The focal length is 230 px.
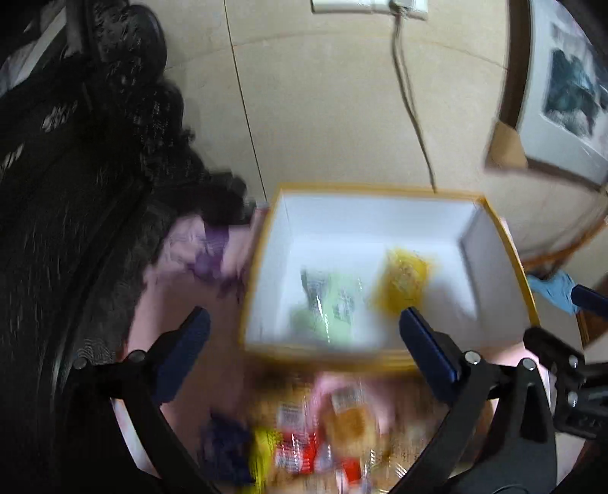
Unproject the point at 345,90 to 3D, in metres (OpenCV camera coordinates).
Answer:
(0.066, -0.238, 0.306)

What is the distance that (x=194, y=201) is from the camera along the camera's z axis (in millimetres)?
394

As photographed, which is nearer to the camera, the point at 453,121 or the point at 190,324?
the point at 190,324

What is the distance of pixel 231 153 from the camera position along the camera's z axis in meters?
0.410

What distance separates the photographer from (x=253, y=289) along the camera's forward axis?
8.93 inches

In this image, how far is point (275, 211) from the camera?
305 millimetres

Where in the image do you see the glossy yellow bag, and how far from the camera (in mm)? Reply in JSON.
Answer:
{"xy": [405, 279], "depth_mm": 330}

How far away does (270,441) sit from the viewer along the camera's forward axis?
0.175 m

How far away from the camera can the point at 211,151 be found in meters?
0.406

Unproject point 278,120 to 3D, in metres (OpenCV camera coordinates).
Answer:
(-0.042, -0.205, 0.356)

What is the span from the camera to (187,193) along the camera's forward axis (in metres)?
0.379

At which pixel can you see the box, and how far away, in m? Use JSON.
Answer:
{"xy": [490, 243], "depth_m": 0.260}

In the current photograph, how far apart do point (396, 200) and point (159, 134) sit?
37.7 centimetres

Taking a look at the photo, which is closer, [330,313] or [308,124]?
[330,313]

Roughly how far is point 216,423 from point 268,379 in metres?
0.097

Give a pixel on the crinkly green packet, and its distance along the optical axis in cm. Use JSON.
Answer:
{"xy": [327, 304], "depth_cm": 30.3}

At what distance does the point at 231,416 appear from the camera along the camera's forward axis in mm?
228

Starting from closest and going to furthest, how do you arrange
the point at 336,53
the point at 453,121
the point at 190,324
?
the point at 190,324 → the point at 336,53 → the point at 453,121

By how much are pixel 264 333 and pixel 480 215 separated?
13.80 inches

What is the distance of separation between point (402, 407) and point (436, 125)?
1.444 ft
